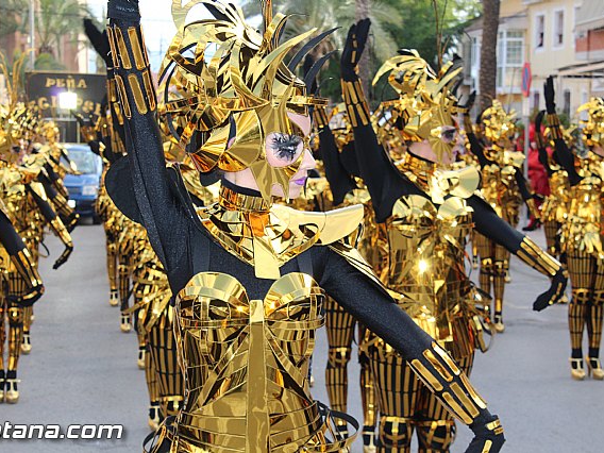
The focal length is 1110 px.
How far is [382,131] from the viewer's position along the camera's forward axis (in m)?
9.15

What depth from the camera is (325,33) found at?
370cm

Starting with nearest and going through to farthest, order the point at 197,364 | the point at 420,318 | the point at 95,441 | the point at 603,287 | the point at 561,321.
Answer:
1. the point at 197,364
2. the point at 420,318
3. the point at 95,441
4. the point at 603,287
5. the point at 561,321

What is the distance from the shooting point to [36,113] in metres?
23.2

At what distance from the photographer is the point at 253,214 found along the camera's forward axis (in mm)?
3682

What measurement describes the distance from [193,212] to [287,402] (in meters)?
0.69

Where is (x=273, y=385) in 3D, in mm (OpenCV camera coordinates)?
(-89, 504, 3533)

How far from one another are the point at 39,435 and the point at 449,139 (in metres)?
3.82

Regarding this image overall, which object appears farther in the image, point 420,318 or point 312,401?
point 420,318

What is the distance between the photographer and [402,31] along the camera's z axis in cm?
5337

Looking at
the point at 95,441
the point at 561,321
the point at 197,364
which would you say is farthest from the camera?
the point at 561,321

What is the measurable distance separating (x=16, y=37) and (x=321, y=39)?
63.0 m

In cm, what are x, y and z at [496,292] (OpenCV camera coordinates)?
(223, 76, 1280)

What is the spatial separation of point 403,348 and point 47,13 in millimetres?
55544

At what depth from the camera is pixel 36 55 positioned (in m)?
56.5

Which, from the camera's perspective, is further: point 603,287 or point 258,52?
point 603,287

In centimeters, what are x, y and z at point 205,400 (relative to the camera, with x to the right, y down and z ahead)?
(-31, 55, 354)

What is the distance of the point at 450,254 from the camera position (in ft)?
19.7

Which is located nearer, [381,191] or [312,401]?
[312,401]

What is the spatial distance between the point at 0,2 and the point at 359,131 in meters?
51.0

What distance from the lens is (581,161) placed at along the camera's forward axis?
35.0 ft

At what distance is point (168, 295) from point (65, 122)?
33.4 metres

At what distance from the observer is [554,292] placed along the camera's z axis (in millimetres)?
5818
